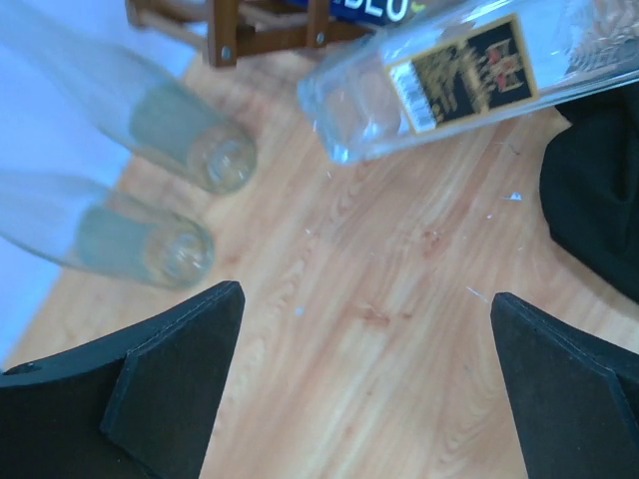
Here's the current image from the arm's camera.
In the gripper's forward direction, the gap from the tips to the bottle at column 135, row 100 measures 244 mm.
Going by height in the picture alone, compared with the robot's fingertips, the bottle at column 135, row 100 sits higher.
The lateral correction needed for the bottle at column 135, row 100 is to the left.
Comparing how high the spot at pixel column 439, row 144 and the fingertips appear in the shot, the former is higher.
